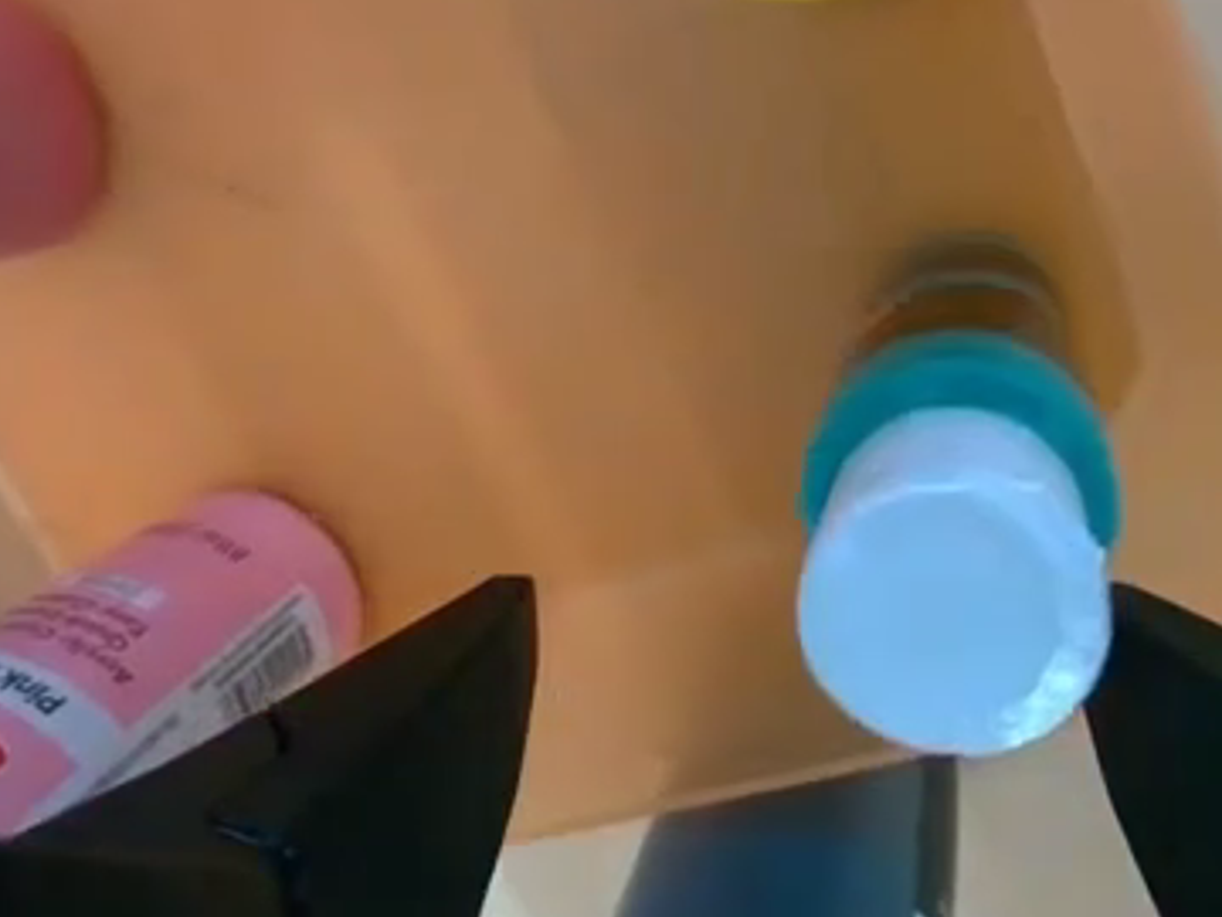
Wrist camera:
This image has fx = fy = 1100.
Input: Tell me how wide the white cap located at (952, 582) is.
[A] 1.3 cm
[B] 0.7 cm
[C] 2.6 cm
Output: C
